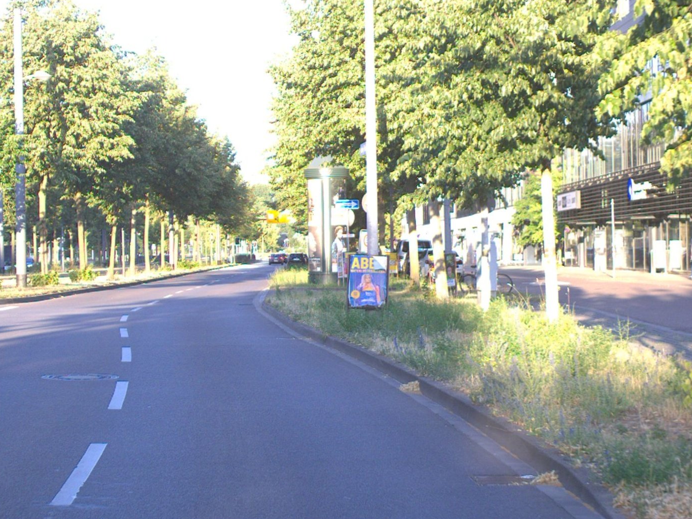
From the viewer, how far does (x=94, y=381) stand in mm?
18630

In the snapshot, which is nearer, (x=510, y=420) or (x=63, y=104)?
(x=510, y=420)

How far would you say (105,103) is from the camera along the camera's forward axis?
190 ft

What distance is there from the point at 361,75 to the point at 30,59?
76.8ft

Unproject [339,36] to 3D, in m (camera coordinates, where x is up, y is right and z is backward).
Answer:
(4.80, -0.13, -37.31)

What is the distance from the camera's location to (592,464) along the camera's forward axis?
1076 centimetres

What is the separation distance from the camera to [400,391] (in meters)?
17.6

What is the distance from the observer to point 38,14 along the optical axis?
59.3 m

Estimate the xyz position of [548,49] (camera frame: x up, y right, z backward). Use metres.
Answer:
(2.39, 2.32, -19.79)

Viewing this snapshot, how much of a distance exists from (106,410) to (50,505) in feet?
18.6

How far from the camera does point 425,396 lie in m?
17.0

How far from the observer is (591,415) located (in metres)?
13.2

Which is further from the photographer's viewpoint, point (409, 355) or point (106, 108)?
point (106, 108)

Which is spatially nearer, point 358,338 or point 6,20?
point 358,338

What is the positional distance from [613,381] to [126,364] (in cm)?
751

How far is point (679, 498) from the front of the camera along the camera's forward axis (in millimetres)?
9444

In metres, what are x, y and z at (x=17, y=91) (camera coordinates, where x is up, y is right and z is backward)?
(5.59, -10.99, -57.27)

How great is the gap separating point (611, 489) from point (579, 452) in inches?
38.2

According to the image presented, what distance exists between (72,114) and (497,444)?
4668cm

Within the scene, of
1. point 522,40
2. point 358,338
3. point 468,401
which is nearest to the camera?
point 468,401

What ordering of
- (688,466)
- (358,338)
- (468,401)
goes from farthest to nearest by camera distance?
(358,338), (468,401), (688,466)

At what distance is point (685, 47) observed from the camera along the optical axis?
39.7 feet

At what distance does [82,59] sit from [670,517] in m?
50.6
